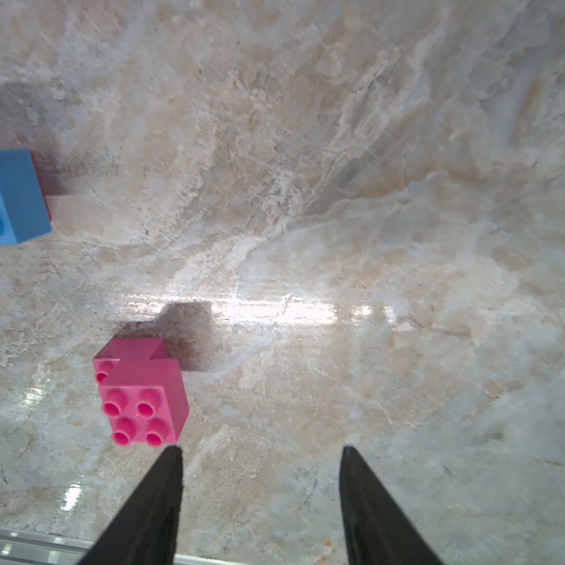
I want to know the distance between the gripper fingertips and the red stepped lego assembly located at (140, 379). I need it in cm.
That's about 7.5 cm.
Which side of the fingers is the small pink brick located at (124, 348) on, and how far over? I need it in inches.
For the small pink brick located at (124, 348): 3.0 in to the left.
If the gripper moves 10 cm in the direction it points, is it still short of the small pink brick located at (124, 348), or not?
no
